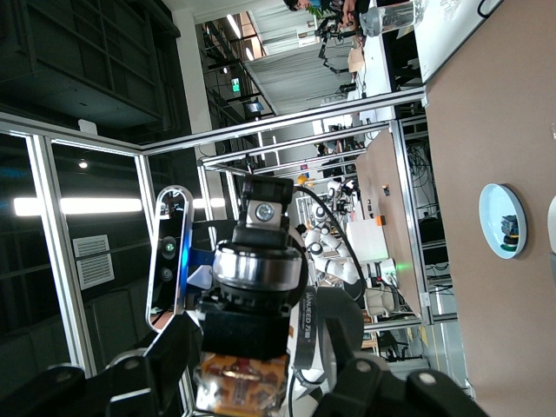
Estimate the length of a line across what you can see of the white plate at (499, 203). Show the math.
Actual size ≈ 18.0 cm
Opposite edges: (494, 185), (512, 257)
Size in pixels = √((512 − 494)² + (257 − 185)²) = 74 px
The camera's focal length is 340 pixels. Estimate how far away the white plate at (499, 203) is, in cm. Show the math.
Distance from the camera = focal length × actual size ÷ size in pixels = 340 × 18.0 ÷ 74 = 82.7 cm
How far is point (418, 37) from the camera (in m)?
1.229
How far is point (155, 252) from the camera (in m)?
0.282
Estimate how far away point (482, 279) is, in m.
1.019
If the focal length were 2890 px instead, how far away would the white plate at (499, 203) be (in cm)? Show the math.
Distance from the camera = focal length × actual size ÷ size in pixels = 2890 × 18.0 ÷ 74 = 703.0 cm
